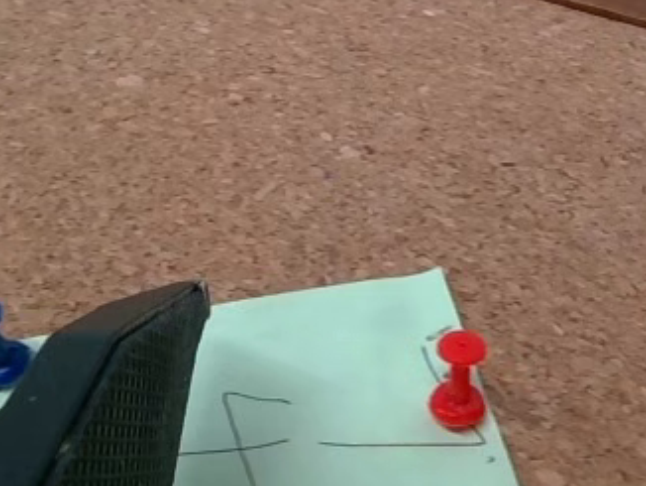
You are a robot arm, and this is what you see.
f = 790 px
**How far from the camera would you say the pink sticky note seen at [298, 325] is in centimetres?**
not in this picture

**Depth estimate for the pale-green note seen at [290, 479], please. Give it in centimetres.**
about 10.7cm

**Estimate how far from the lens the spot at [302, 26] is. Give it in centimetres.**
about 18.9cm

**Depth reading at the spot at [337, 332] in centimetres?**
about 12.4cm

